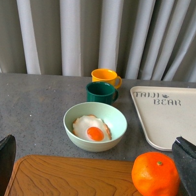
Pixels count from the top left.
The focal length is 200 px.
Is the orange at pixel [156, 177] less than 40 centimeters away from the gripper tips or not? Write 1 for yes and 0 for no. 1
